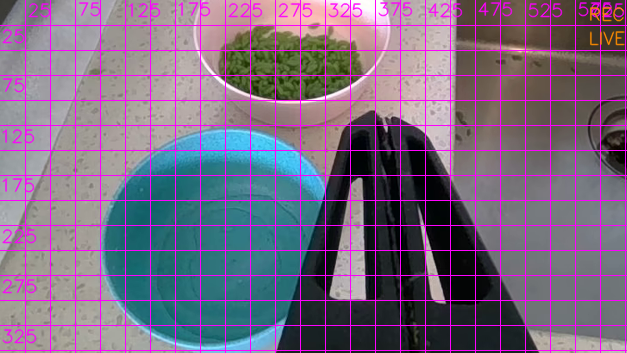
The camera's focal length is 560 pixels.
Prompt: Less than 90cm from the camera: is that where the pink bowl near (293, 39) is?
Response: yes

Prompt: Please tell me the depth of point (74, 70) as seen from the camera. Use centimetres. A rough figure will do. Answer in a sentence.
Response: From the viewpoint of this photo, point (74, 70) is 39cm away.

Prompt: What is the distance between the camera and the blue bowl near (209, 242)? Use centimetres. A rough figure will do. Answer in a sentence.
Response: In this image, the depth of the blue bowl near (209, 242) is roughly 31cm.

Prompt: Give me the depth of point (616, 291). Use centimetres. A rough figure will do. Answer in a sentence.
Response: The depth of point (616, 291) is 43cm.

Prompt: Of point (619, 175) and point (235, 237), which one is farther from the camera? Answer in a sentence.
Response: Of the pair point (235, 237) and point (619, 175), the one farther out is point (619, 175).

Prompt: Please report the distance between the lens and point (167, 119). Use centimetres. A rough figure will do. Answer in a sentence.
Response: Judging by eye, point (167, 119) is 37cm from the camera.

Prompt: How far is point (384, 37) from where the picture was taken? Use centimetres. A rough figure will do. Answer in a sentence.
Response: Point (384, 37) sits 33cm from the camera.

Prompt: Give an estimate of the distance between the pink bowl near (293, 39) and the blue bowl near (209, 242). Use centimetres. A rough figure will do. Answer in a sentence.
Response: Going straight from the pink bowl near (293, 39) to the blue bowl near (209, 242) covers 15cm.

